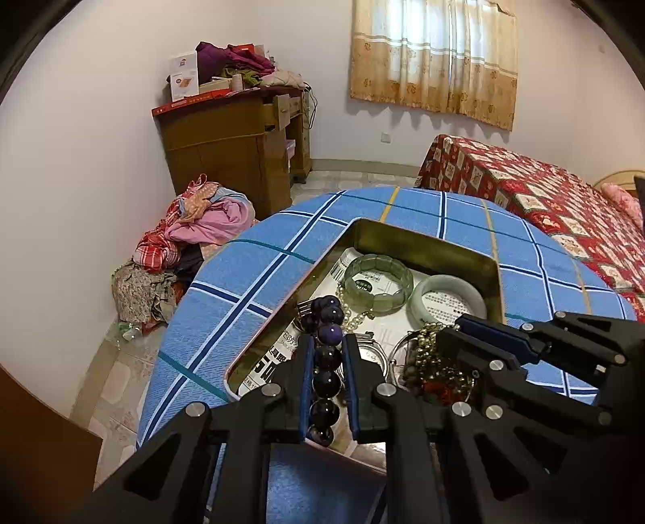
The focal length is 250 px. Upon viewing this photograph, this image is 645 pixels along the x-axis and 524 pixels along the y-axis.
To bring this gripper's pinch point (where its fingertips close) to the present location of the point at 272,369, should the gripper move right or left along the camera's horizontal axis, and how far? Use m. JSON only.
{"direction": "left", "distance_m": 0.036}

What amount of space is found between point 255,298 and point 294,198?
5.363ft

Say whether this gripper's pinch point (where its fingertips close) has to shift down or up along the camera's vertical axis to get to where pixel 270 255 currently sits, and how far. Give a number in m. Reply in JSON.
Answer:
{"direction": "up", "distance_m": 0.058}

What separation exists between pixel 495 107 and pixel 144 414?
8.421 feet

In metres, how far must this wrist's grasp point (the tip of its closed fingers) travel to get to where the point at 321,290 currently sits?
0.085

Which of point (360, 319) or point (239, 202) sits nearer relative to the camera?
point (360, 319)

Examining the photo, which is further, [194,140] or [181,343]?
[194,140]

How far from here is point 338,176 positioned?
205.1 centimetres

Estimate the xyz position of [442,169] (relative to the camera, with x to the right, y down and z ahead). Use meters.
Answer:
(0.593, -0.554, 1.076)

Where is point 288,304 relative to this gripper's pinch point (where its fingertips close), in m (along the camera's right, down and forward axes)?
(-0.024, -0.018, 0.032)

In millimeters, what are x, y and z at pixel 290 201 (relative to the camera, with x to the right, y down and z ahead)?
(-220, -474, 1485)

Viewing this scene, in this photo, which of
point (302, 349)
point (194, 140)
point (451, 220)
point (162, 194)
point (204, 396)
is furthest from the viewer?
point (162, 194)

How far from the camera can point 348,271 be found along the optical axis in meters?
0.225

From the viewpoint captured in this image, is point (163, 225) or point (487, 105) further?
point (487, 105)

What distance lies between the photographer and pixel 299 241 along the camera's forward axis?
0.273 meters

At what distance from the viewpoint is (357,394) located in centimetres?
7.8

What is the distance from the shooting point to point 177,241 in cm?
91.8

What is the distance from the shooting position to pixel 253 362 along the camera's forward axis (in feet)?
0.483

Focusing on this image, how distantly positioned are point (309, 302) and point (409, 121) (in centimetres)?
219.2

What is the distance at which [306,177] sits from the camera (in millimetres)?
2021

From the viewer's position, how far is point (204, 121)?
871 mm

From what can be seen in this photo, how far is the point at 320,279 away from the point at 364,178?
6.671 feet

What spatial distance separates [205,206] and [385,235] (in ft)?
3.182

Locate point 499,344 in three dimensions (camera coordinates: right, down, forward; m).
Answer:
(0.095, 0.036, 0.108)

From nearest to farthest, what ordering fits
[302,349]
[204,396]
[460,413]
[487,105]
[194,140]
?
[460,413] → [302,349] → [204,396] → [194,140] → [487,105]

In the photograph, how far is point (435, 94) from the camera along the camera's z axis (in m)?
1.451

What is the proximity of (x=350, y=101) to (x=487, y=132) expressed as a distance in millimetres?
1289
